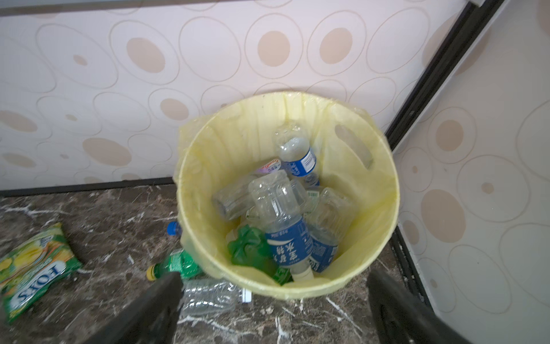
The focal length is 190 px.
Left or right: which direction should I push the green bottle at (178, 262) to close its gap with the photo's centre line?
Answer:
right
As the wrist camera sees it, which direction, right or left, takes the gripper away from contact with the green bottle at (178, 262)?
Answer:
right
